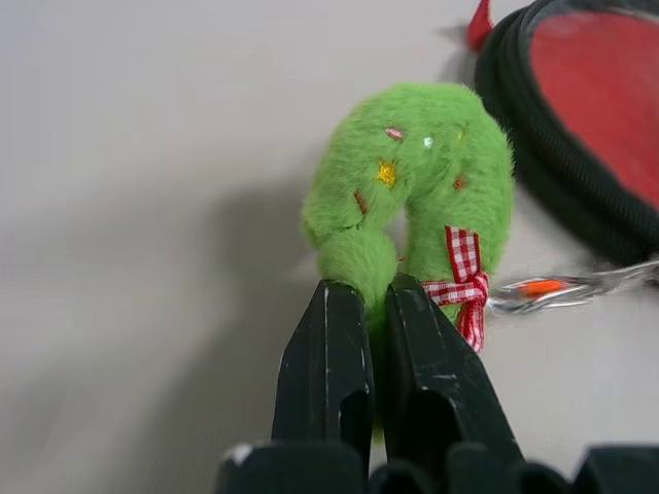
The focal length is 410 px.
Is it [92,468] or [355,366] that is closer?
[355,366]

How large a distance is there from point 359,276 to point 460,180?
0.130 feet

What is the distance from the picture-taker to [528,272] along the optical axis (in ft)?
0.444

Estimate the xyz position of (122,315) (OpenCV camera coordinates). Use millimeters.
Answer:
(-55, 17, 106)

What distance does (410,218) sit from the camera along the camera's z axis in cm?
10.8

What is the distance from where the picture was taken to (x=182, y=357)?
0.335 feet

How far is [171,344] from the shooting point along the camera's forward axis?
0.340 feet

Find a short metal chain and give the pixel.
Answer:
[577,288]

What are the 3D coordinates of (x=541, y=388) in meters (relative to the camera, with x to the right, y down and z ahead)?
(0.059, 0.039, 0.113)

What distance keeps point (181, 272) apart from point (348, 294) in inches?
2.22

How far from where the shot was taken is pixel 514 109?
5.91 inches

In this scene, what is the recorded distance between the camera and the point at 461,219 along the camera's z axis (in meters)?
0.103

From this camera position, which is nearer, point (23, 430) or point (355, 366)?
point (355, 366)

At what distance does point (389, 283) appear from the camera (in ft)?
0.291

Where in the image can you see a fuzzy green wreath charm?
(412,174)

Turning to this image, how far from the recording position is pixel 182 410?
9.6 centimetres

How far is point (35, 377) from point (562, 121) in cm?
17.7

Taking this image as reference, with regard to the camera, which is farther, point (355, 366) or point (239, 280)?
point (239, 280)

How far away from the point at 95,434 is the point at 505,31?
0.205 m
